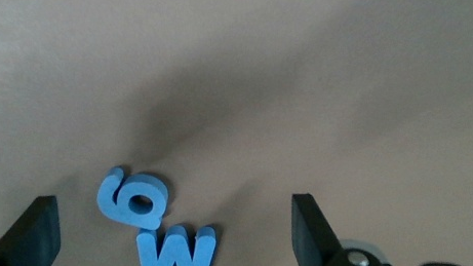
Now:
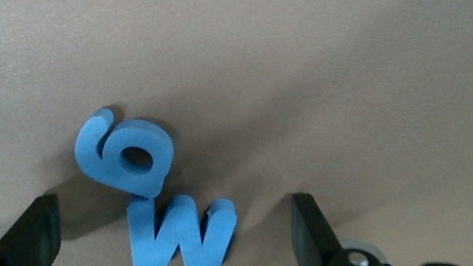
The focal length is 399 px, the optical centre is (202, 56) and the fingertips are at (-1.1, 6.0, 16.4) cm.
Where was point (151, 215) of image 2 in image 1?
[153, 242]
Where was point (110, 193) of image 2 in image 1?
[123, 228]
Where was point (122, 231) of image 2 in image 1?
[133, 254]
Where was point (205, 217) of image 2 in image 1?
[193, 241]
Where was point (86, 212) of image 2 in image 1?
[106, 241]
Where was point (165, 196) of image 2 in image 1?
[163, 228]
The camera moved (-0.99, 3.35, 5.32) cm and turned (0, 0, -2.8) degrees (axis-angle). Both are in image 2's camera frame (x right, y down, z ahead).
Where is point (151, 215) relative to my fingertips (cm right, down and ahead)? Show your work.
Match in image 1: (153, 242)
Lens distortion: small, but the parallax is too slight for a reliable depth
Depth by eye ≈ 13.9 cm
Right of the camera = (x - centre x) × depth / focal length = (151 - 202) × 13.9 / 399 = -1.8 cm
Down from the camera = (y - centre y) × depth / focal length = (215 - 56) × 13.9 / 399 = 5.5 cm
Offset = (right, down, depth) - fingertips = (-1.8, 5.5, 13.9) - (-1.1, 6.0, 16.4) = (-0.7, -0.5, -2.5) cm
If I closed now, would that point be between the fingertips? yes
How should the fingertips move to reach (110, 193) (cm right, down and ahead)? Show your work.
Match in image 1: (123, 228)
Lens distortion: small
With the camera's turn undone = (123, 228) rotated by (0, 0, 2.8) degrees = (115, 224)
Shift in y = 224 - 193 = 31 px
Pixels from centre = 224 - 56 = 168 px
Depth = (focal length × move down - pixels from centre × move ahead) / shift = (399 × 3.35 - 168 × 5.32) / 31 = (1336.65 - 893.76) / 31 = 442.89 / 31 = 14.3 cm
Right of the camera = (x - centre x) × depth / focal length = (110 - 202) × 14.3 / 399 = -3.3 cm
Down from the camera = (y - centre y) × depth / focal length = (193 - 56) × 14.3 / 399 = 4.9 cm
Offset = (right, down, depth) - fingertips = (-3.3, 4.9, 14.3) - (-1.1, 6.0, 16.4) = (-2.2, -1.1, -2.1) cm
If I closed now, would that point be between the fingertips? maybe
